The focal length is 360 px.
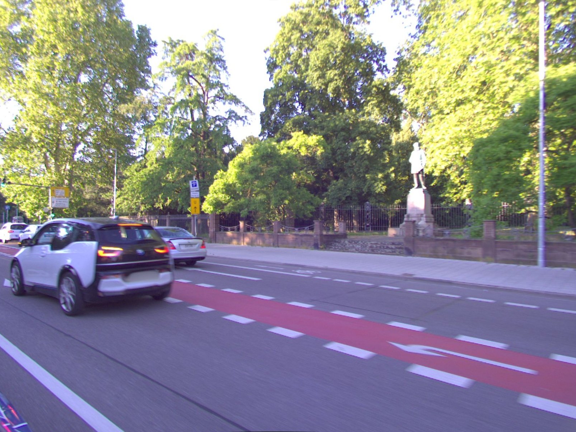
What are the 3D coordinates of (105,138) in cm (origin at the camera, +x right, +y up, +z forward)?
(-1978, 820, 3826)

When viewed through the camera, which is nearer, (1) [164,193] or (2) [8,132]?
(1) [164,193]

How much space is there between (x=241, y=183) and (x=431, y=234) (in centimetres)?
1048

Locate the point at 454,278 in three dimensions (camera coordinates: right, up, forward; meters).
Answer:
(4.54, -1.66, 9.96)

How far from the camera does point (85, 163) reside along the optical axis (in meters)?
39.5

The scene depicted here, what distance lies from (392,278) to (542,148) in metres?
7.76

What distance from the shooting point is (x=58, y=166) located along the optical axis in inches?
1598

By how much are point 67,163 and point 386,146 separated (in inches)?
1378

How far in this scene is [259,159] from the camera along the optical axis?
20.0m

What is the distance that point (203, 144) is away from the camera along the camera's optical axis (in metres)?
29.3

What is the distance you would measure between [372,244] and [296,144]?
8.10 meters

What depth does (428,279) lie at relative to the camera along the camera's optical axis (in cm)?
997

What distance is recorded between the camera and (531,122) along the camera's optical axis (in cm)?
1328

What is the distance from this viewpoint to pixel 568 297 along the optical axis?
794 cm

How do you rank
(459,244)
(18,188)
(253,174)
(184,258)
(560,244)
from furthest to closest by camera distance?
(18,188) → (253,174) → (459,244) → (560,244) → (184,258)

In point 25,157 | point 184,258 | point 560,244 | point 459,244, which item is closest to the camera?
point 184,258

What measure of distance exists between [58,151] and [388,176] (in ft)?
120

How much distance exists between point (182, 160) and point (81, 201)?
20.7 meters

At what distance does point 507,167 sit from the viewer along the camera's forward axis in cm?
1237

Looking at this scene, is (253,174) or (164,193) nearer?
(253,174)

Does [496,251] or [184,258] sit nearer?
[184,258]

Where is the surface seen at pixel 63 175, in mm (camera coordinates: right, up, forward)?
(-24881, 4314, 38864)

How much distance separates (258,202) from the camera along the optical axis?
20533mm
